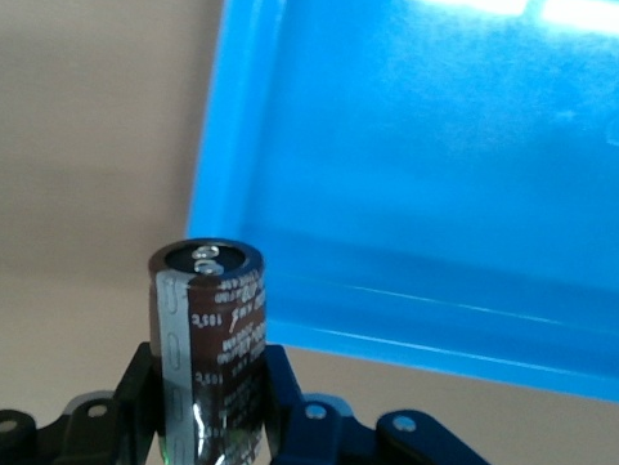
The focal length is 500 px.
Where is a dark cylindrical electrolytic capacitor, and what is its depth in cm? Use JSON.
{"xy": [206, 281], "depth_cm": 11.7}
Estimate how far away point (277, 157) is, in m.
0.242
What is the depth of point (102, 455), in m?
0.095
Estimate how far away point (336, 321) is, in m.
0.253
